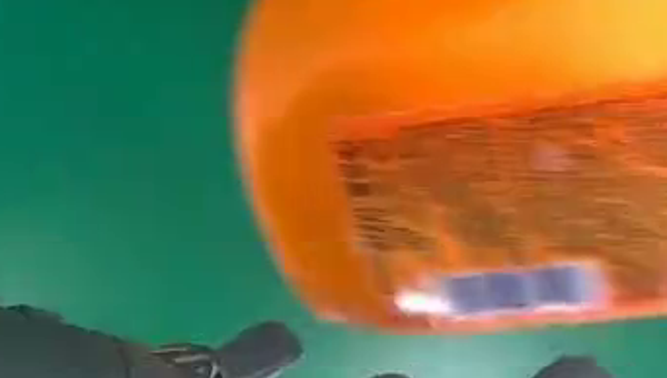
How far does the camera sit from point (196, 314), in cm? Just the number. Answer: 32.7
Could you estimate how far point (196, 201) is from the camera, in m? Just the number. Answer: 0.279
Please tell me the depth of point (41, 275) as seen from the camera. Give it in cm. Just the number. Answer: 33.0
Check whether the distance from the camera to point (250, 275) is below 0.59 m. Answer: Yes.
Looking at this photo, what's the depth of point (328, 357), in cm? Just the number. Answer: 32.7
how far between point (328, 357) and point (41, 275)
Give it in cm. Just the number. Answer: 11.4
